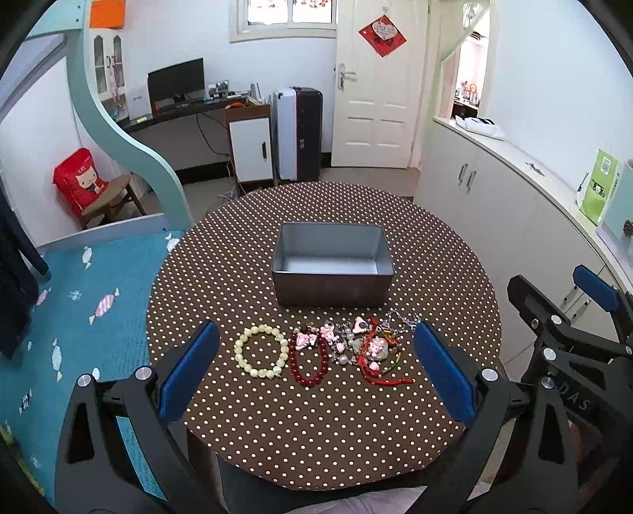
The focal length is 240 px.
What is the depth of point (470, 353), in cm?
26.1
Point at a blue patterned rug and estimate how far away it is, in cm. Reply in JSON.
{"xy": [113, 288], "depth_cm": 63.9}
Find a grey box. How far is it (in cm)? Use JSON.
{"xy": [324, 265], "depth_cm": 37.3}
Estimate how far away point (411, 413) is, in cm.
21.5
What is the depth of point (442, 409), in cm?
21.3
